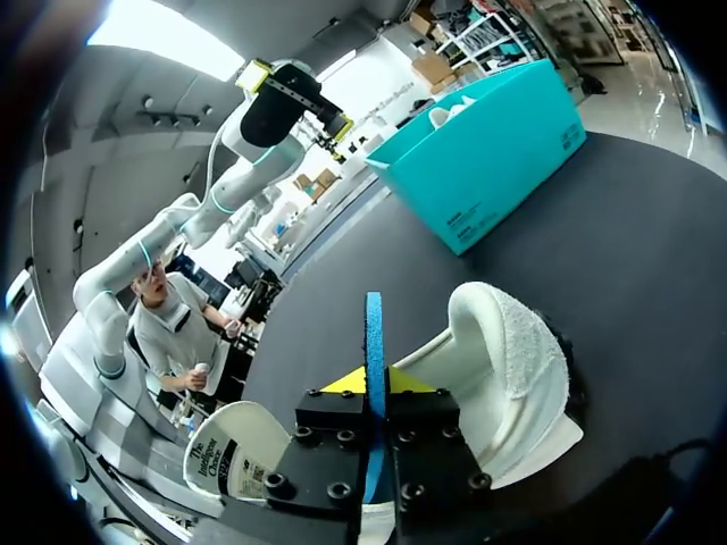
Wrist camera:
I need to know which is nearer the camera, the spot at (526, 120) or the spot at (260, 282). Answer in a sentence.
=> Pretty sure it's the spot at (526, 120).
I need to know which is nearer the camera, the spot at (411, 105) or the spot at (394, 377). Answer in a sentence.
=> Pretty sure it's the spot at (394, 377).
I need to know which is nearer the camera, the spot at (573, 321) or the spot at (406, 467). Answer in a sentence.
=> Pretty sure it's the spot at (406, 467).
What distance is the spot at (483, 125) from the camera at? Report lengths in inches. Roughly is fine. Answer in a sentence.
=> That's 8 inches.
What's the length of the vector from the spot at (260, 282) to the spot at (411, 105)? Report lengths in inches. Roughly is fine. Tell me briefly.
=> 144 inches or so.
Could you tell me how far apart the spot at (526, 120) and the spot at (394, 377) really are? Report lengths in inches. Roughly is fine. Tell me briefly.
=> Roughly 12 inches in a straight line.
